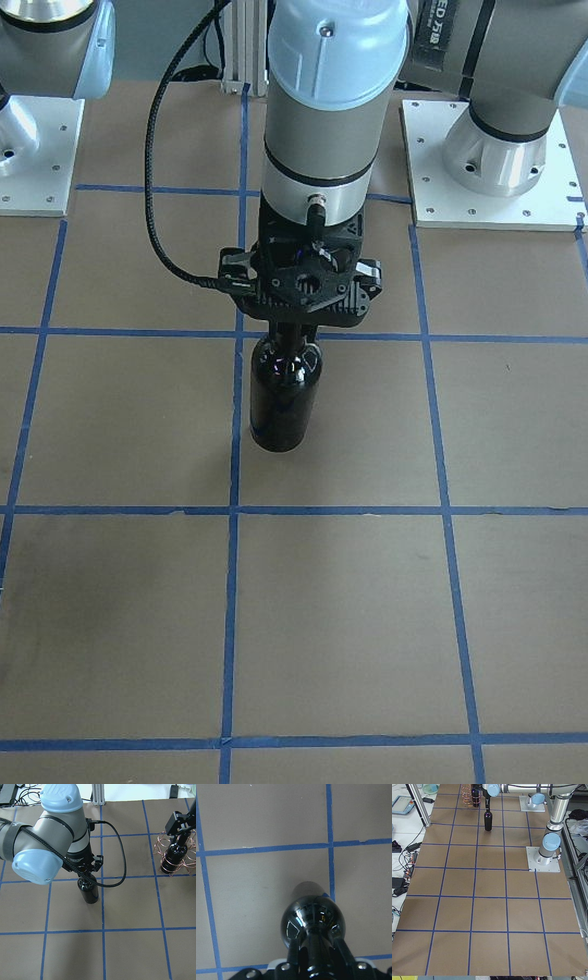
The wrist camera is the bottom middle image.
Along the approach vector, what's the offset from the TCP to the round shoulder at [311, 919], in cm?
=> About 3.0 centimeters.
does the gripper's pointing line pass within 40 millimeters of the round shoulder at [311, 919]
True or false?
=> True.
